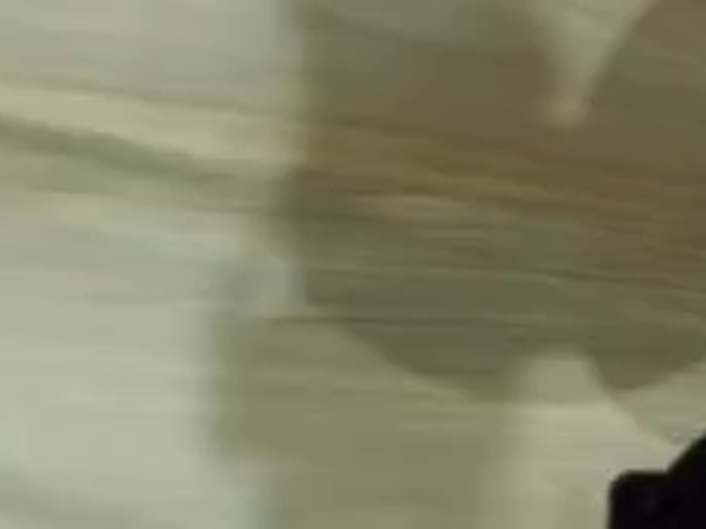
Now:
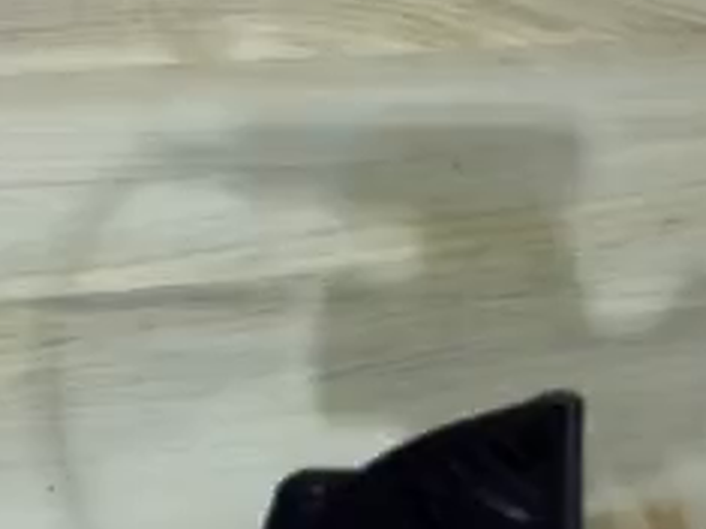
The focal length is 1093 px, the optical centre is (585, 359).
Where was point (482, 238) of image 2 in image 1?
[575, 195]
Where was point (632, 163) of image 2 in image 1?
out of view
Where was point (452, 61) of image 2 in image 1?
out of view
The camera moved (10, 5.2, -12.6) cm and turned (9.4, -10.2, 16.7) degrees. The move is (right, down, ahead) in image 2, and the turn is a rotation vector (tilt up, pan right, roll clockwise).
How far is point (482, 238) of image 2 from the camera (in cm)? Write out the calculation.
In image 1: (575, 195)
Lens distortion: small
Without the rotation = (575, 195) rotated by (-9.4, 10.2, -16.7) degrees = (747, 354)
Disparity in x = 747 - 482 = 265 px
Pixels from centre = 747 - 585 = 162 px
Depth = (focal length * move right - pixels from centre * move ahead) / disparity = (1093 * 10 - 162 * (-12.6)) / 265 = (10930 - (-2041.2)) / 265 = 12971.2 / 265 = 48.9 cm
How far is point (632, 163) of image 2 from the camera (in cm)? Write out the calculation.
In image 1: out of view, so can't triangulate
Estimated depth ~ 50.1 cm
